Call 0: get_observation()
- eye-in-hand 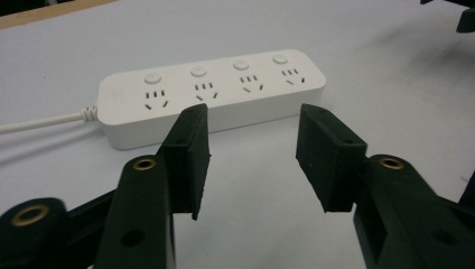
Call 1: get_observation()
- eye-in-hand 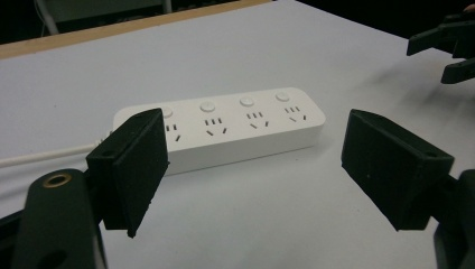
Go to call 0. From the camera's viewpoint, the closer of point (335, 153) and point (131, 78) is point (335, 153).
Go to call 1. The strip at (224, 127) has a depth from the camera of 22.3 cm.
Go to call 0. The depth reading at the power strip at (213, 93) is 21.0 cm.
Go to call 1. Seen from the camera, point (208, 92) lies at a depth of 31.5 cm.
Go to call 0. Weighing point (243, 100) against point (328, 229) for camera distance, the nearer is point (328, 229).
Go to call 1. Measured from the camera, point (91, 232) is 5.2 cm away.
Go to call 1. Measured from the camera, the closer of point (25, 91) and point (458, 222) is point (458, 222).
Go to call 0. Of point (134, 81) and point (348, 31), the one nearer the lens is point (134, 81).
